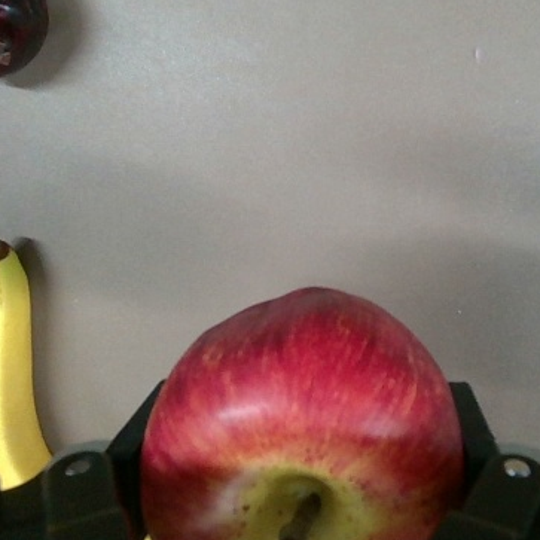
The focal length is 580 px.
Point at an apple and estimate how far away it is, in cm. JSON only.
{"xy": [304, 433], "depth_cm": 10.6}
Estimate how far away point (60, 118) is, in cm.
29.3
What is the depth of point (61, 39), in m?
0.286
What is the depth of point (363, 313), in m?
0.127
